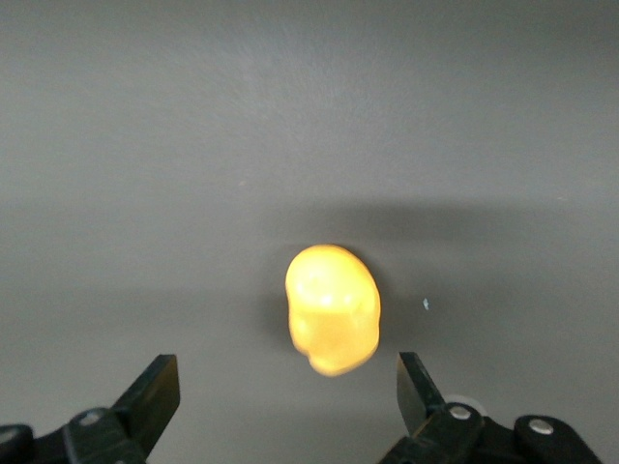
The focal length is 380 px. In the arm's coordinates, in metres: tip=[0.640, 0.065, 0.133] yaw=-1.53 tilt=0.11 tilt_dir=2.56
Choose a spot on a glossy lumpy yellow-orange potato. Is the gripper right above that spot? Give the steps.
Glossy lumpy yellow-orange potato: at (332, 292)
Going straight down, the gripper lands at: (305, 305)
Gap right in the picture ≈ 0.017 m
Gap up in the picture ≈ 0.009 m
Picture right, in the arm's axes = (cos(yaw), sin(yaw)) = (cos(-1.53), sin(-1.53)) = (0.041, -0.999)
Picture up, in the arm's axes = (-sin(yaw), cos(yaw)) = (0.999, 0.041)
Move = gap right · picture right + gap up · picture up = 0.017 · (0.041, -0.999) + 0.009 · (0.999, 0.041) = (0.010, -0.017) m
Goal = tip + move = (0.640, 0.065) + (0.010, -0.017) = (0.650, 0.048) m
Length of the move = √(0.010² + (-0.017)²) = 0.01972 m
Lined up (within 0.02 m)? 0.01972 < 0.02, so yes
